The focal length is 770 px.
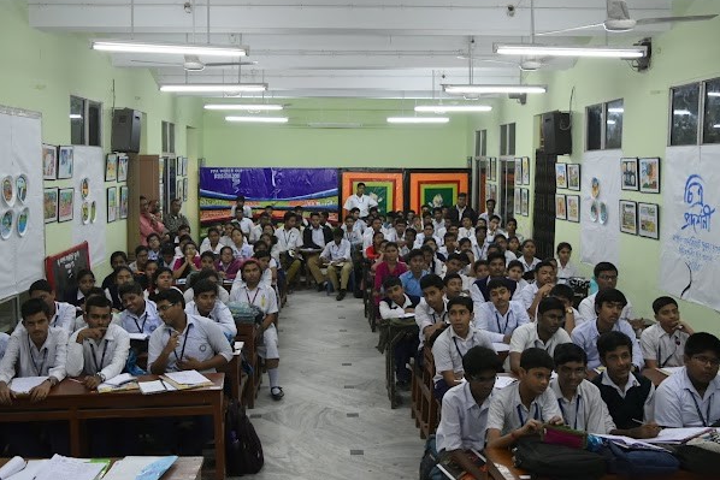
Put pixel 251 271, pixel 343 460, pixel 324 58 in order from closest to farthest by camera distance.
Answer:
pixel 343 460, pixel 251 271, pixel 324 58

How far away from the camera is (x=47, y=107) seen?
8.95m

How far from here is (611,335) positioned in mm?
4843

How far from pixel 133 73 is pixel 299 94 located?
18.0 ft

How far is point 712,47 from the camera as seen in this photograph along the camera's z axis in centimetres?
800

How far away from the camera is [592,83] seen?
11.3m

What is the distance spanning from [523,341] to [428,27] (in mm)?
4123

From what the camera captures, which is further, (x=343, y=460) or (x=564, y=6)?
(x=564, y=6)

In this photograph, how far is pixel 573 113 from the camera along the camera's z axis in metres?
12.1

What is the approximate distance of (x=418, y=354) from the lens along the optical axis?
703 cm

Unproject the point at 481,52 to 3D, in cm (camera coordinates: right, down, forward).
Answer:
(183, -285, 1172)

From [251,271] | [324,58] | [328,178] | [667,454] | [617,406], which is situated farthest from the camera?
[328,178]

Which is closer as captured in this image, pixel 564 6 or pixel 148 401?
pixel 148 401

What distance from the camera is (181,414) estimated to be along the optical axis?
5.08 m

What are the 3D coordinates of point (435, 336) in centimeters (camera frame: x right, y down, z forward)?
(63, 81, 653)

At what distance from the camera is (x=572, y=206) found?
1210 centimetres

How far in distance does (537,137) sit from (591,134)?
259cm

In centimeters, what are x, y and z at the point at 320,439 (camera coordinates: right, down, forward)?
(-33, 170, 662)

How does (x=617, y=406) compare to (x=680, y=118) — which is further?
(x=680, y=118)

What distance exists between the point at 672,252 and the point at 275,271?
16.6ft

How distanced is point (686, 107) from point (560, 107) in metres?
4.10

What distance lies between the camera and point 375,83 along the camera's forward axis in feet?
49.9

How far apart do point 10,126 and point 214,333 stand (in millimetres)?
3521
